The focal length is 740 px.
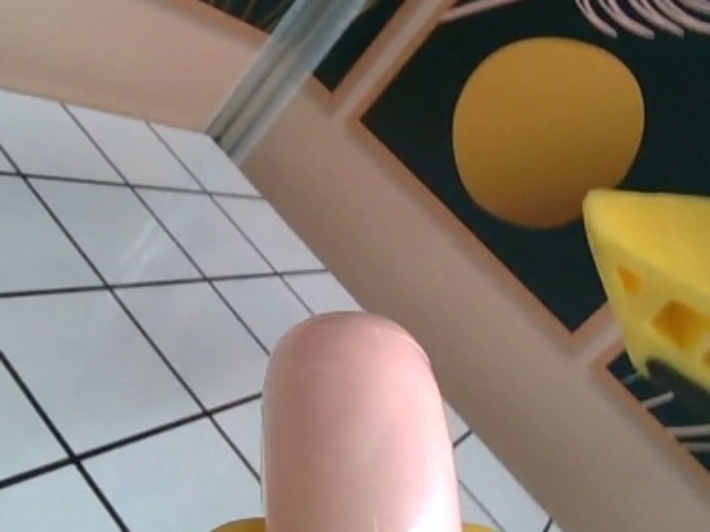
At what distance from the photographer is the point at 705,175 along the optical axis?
647 millimetres

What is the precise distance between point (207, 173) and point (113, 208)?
0.583 feet

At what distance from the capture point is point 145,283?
476 mm

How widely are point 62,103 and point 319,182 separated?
289mm

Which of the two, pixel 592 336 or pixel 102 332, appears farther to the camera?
pixel 592 336

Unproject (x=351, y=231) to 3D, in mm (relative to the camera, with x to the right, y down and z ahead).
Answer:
(-4, -36, 787)

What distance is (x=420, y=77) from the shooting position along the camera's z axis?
29.72 inches

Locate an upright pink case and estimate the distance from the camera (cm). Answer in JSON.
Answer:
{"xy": [360, 480], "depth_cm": 7.0}

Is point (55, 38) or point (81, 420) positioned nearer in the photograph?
point (81, 420)

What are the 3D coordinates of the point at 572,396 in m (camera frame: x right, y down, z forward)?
(0.205, 0.123, 0.695)

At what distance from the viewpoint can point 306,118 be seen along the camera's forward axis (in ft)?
2.65

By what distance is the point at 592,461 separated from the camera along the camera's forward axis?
68.6 cm

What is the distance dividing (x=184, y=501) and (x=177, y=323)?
0.14 meters

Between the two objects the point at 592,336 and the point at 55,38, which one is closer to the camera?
the point at 55,38

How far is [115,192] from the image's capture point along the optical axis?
54.3 centimetres

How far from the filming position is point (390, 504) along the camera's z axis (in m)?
0.07

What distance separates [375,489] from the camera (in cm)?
6.9

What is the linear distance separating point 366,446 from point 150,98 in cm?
69.7
